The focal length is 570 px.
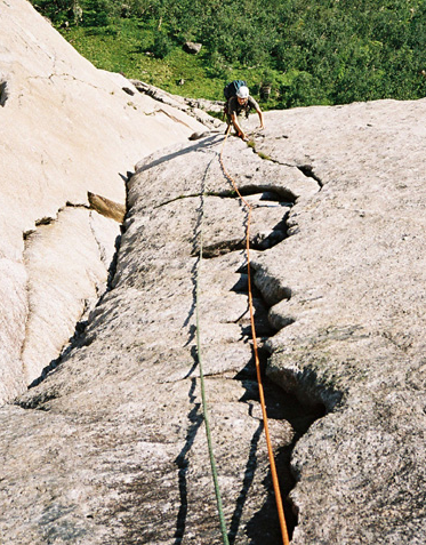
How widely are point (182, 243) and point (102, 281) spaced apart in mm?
1938

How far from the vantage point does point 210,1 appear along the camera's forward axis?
123 ft

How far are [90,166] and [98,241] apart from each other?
10.1ft

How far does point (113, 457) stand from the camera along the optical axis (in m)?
5.69

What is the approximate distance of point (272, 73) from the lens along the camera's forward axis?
33.7 metres

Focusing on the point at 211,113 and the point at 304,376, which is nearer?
the point at 304,376

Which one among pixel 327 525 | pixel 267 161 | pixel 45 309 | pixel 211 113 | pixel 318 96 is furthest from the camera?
pixel 318 96

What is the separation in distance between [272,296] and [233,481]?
3.72 m

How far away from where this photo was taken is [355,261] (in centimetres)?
844

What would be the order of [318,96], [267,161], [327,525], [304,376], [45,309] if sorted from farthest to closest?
[318,96], [267,161], [45,309], [304,376], [327,525]

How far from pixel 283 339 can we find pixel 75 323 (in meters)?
5.00

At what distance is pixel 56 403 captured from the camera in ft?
23.8

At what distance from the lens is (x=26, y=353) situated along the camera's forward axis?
9434 millimetres

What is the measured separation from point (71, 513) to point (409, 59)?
38549 mm

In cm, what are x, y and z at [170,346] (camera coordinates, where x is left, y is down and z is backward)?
(59, 104, -800)

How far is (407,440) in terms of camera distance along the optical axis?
4.87 metres

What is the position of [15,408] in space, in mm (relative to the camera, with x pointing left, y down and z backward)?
(2618, 1800, -7606)

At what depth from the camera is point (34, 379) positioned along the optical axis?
922cm

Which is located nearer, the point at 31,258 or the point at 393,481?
the point at 393,481

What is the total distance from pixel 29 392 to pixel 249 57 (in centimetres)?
2983

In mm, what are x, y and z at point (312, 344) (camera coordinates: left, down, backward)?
(-1179, 851, -6703)

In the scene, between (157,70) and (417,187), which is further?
(157,70)

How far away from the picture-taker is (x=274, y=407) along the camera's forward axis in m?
6.49
